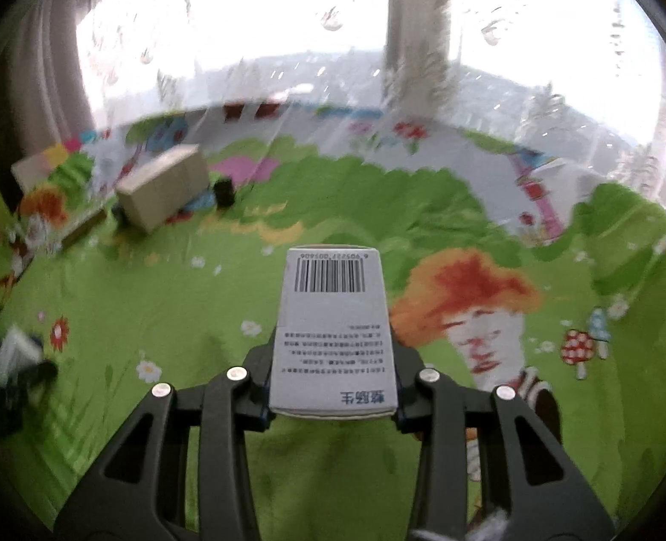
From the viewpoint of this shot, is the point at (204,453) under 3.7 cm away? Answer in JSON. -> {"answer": false}
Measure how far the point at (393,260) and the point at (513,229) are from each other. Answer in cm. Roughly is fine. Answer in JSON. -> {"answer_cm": 13}
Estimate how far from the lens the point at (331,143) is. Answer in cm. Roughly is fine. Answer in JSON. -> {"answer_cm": 28}
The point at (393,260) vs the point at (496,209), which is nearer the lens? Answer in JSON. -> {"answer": "point at (393,260)"}
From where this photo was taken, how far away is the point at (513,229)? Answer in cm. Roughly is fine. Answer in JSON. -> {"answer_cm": 20}
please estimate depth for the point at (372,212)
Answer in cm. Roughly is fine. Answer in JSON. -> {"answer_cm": 22}
